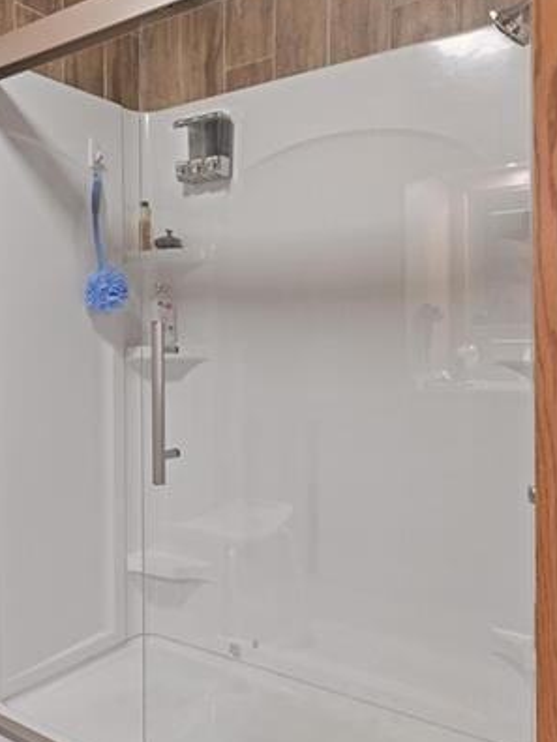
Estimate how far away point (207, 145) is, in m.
2.090
